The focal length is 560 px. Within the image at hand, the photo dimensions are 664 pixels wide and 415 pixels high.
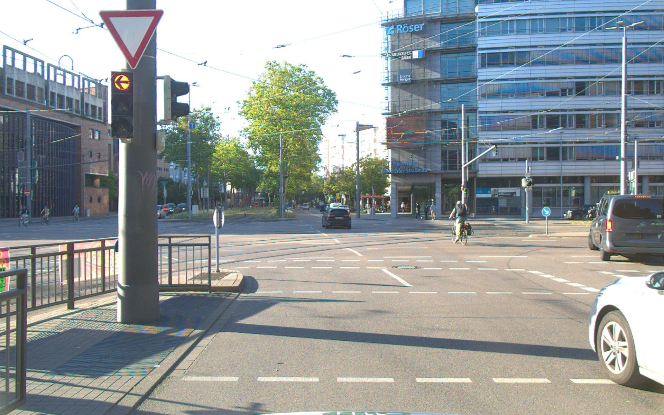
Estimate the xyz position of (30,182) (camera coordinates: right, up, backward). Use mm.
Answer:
(-32692, 2175, -59537)

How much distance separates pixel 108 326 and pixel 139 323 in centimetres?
38

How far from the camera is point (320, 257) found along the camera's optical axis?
54.4ft

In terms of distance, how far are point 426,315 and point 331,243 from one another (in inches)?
593

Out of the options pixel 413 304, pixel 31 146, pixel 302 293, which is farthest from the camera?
pixel 31 146

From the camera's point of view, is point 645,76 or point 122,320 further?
point 645,76

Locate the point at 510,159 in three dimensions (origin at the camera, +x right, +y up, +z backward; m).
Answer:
(18.69, 4.53, -60.15)

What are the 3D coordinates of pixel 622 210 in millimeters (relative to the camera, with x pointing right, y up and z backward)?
(7870, -154, -15417)

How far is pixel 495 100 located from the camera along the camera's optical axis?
60196 mm

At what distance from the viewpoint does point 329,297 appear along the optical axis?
9.48 meters

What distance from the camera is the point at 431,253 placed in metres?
18.0

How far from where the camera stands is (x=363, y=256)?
55.9 feet

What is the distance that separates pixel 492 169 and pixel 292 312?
2170 inches

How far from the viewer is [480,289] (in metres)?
10.4

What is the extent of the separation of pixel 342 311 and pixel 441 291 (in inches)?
107

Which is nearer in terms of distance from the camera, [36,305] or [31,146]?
[36,305]

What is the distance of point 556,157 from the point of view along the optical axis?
59353 mm

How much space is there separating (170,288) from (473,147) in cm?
5739

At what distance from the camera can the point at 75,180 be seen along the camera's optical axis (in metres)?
78.5

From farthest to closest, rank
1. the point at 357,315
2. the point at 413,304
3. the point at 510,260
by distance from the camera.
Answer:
the point at 510,260 > the point at 413,304 > the point at 357,315

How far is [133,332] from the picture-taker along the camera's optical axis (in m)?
6.85

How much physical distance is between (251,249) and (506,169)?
45646mm

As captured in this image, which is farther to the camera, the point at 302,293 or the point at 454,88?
the point at 454,88
